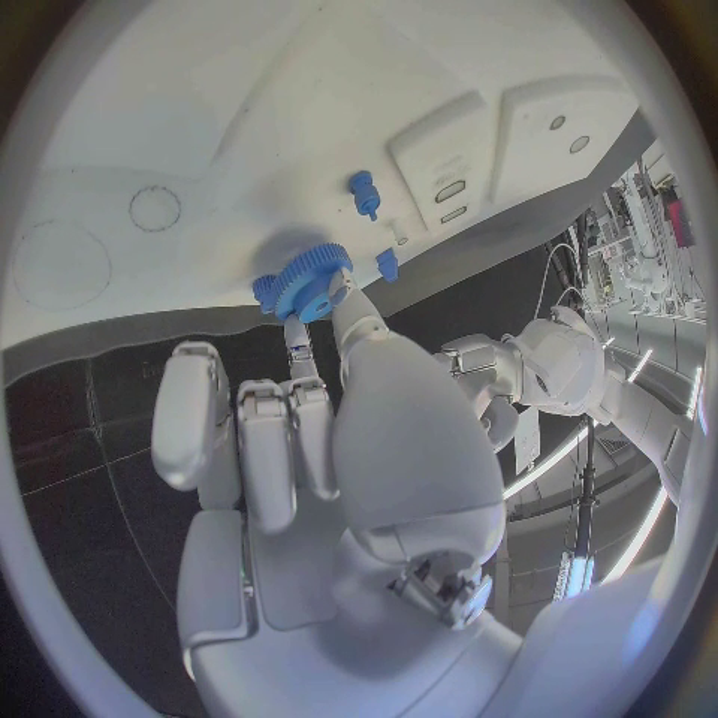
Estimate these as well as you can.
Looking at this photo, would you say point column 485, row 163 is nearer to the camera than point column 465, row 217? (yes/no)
yes
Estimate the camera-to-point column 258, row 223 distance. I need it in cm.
I'd say 9.6 centimetres.
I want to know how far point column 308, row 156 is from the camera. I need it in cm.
Looks like 7.1 centimetres.
